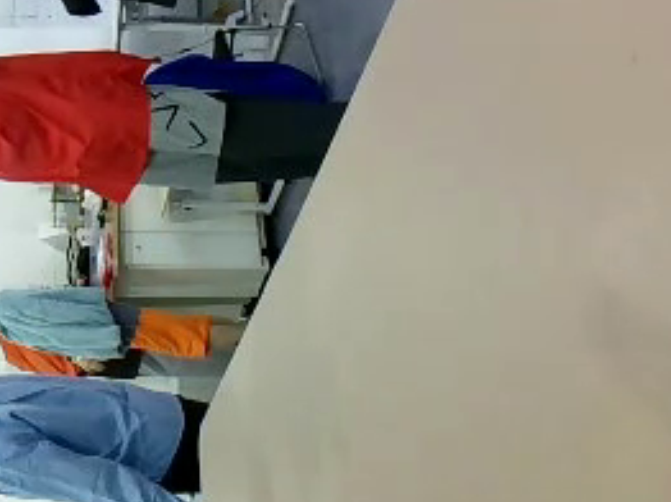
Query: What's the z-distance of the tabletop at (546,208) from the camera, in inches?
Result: 14.9 inches
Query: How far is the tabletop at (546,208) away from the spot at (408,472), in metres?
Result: 0.210 metres
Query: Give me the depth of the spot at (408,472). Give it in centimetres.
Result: 52.4 centimetres
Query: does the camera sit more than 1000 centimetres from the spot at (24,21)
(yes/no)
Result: no
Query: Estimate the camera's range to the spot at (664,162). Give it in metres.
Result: 0.301 metres
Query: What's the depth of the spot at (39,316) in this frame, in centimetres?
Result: 397.9 centimetres
